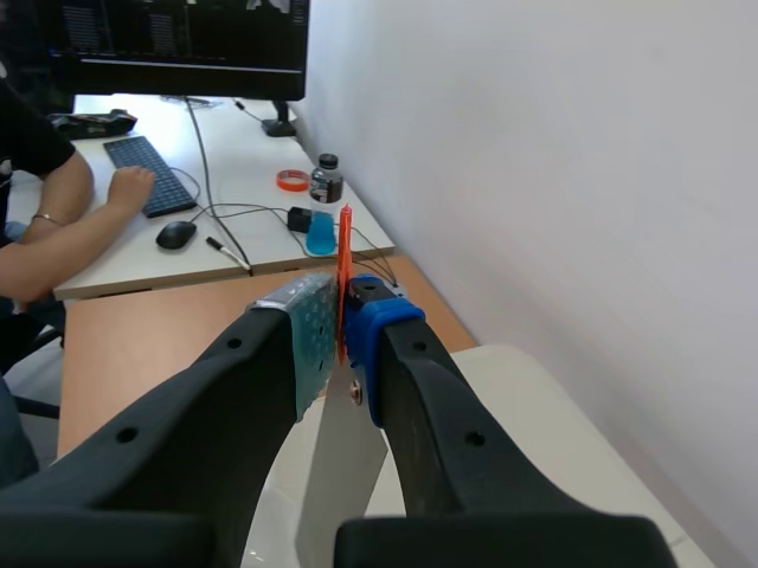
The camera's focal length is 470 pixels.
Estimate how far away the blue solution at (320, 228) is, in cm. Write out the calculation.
True span ≈ 9.2 cm
Edge pixels: (320, 212), (320, 253)
Apparent span = 253 − 212 = 41 px
Depth = focal length × true span / apparent span = 470 × 9.2 / 41 = 105.5 cm
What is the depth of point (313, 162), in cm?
147.3
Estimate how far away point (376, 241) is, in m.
1.117
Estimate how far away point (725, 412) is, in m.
0.511
